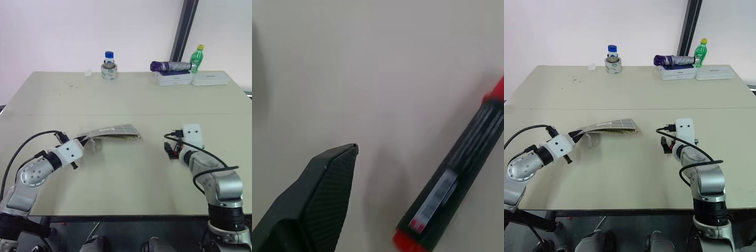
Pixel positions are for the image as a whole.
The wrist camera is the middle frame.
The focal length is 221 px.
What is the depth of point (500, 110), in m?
0.12
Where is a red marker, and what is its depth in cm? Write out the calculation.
Position in the image: (461, 164)
Endpoints: (448, 153), (478, 172)
Size in the image = √((478 - 448)² + (172 - 153)²) = 36 px
True size ≈ 1.8 cm
Distance = focal length · true size / size in the image = 221 · 1.8 / 36 = 11.1 cm
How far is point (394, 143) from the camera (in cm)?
12.9
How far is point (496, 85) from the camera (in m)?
0.13
